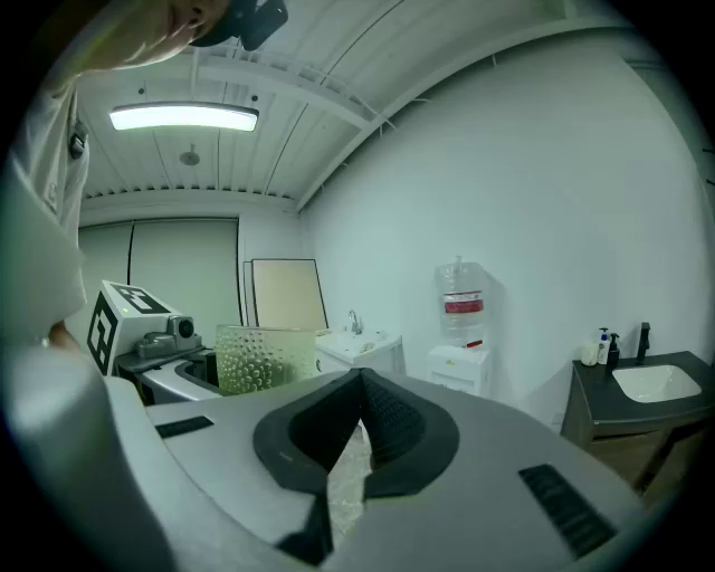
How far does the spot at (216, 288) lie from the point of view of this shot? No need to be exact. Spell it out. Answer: One thousand nine hundred seventy-two millimetres
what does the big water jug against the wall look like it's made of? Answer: it looks like clear plastic.
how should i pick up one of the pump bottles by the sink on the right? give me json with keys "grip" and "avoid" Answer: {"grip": "hold it around the body and keep it upright", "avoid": "pressing down on the pump top"}
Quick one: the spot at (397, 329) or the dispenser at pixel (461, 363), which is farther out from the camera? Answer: The spot at (397, 329)
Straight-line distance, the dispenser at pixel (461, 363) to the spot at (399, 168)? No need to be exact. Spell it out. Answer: One thousand four hundred fifty-eight millimetres
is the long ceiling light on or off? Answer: it's on.
